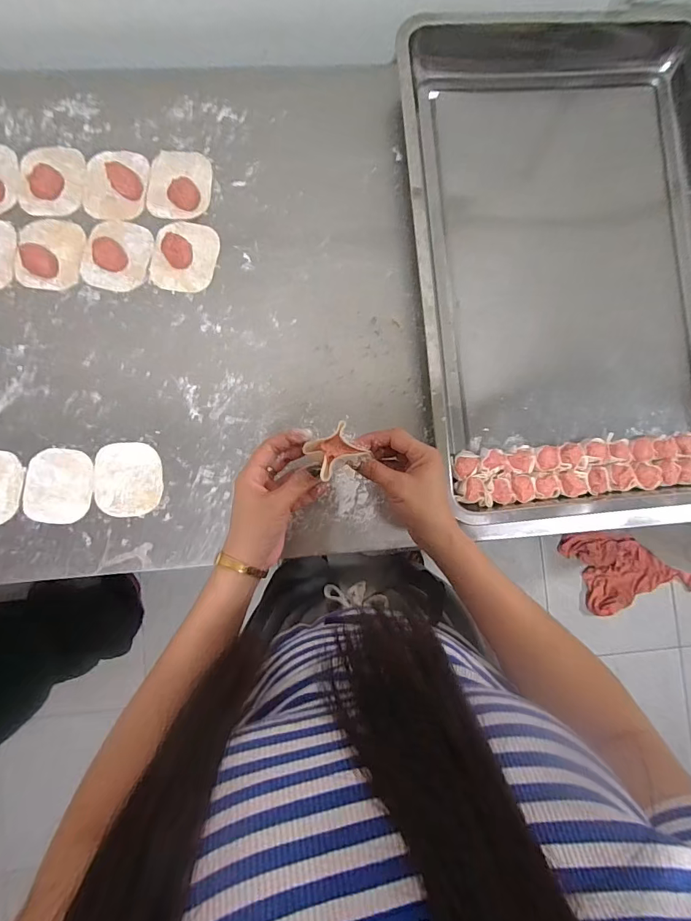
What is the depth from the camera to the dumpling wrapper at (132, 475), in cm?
49.8
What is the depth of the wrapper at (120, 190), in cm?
51.5
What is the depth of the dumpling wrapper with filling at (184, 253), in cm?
51.2
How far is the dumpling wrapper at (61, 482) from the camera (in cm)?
49.6
